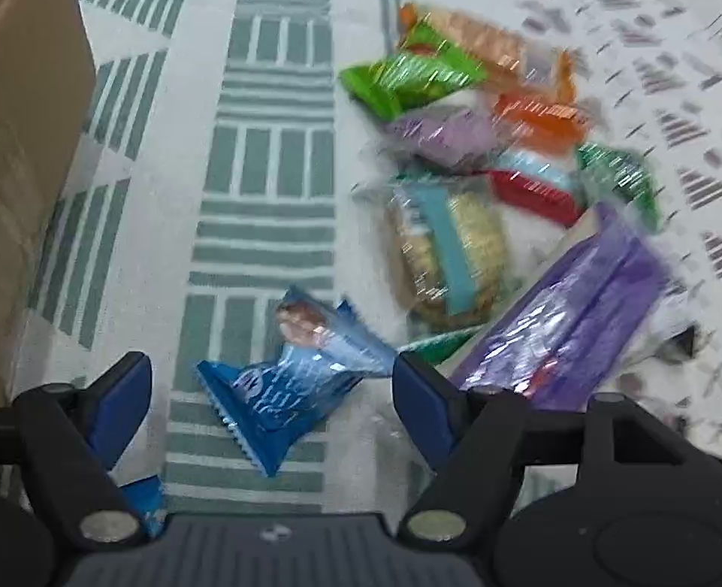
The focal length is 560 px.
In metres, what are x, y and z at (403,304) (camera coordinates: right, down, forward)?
(0.016, 0.004, 0.210)

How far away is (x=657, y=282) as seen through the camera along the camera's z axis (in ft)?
0.622

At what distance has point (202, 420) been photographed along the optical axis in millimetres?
179

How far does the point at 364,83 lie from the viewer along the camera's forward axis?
0.256 metres

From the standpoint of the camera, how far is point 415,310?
0.208 meters

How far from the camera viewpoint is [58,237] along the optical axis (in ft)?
0.624

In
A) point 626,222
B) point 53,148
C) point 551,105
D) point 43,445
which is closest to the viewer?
point 43,445

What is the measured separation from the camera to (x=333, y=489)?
181 millimetres

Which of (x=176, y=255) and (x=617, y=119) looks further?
(x=617, y=119)

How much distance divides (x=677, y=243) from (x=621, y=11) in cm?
21.3

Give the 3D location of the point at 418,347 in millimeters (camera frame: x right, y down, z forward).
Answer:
(21, 20, 202)

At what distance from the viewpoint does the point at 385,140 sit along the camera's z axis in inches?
9.53

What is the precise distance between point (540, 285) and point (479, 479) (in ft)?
0.409

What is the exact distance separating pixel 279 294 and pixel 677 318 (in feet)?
0.548

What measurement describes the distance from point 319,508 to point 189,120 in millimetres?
170

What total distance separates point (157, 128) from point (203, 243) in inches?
2.47

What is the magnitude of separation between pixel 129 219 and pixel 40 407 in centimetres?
13.3

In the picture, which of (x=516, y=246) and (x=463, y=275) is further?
(x=516, y=246)

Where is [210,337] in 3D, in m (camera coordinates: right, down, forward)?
(-0.053, 0.016, 0.192)

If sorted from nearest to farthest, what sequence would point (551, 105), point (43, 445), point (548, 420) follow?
point (43, 445), point (548, 420), point (551, 105)

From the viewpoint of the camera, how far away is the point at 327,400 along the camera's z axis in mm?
180

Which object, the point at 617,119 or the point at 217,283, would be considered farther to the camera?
the point at 617,119

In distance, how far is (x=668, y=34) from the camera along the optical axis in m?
0.368
